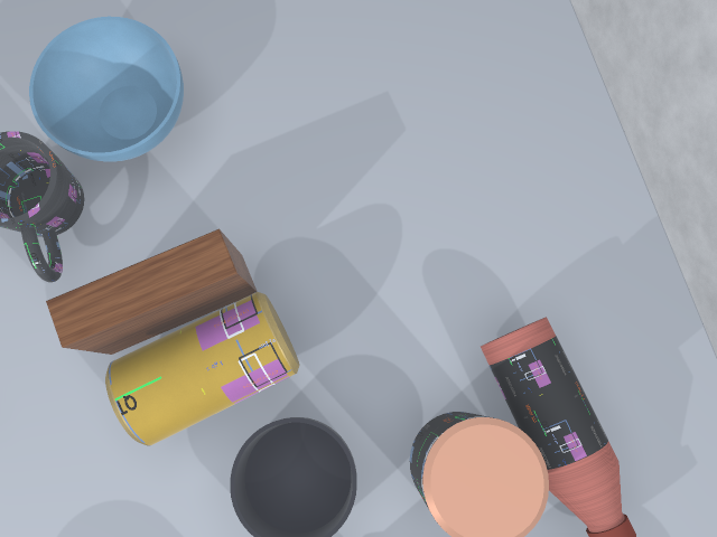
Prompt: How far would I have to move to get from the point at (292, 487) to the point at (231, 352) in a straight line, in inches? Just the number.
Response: 4.7

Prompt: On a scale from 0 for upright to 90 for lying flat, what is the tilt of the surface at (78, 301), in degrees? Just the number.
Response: 90

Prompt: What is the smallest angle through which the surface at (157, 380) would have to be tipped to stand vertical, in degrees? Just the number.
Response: 87

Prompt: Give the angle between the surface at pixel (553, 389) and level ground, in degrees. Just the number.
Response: 3

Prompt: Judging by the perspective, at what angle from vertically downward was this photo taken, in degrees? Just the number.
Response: 11

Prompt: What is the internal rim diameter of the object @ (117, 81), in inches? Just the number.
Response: 4.3

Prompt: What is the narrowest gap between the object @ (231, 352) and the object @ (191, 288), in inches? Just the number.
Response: 0.3

